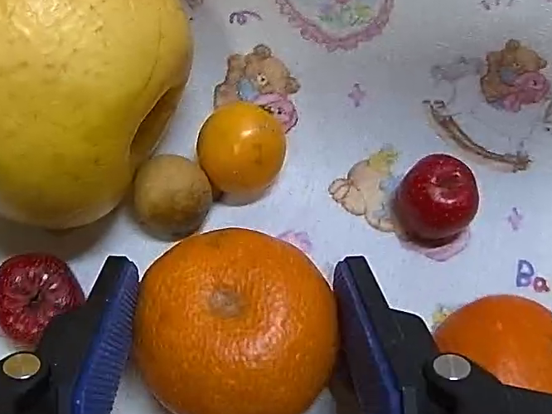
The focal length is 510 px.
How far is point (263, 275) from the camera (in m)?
0.11
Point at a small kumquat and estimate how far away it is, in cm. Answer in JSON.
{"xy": [241, 146], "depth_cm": 15.3}
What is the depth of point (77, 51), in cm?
10.8
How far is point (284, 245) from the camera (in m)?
0.12
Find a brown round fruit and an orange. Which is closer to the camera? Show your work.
Brown round fruit: pixel (172, 196), depth ≈ 14.6 cm
Orange: pixel (237, 349), depth ≈ 9.8 cm
Depths: 9.8 < 14.6
Closer to the camera: orange
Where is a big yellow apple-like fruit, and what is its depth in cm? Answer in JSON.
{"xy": [46, 67], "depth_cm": 10.5}
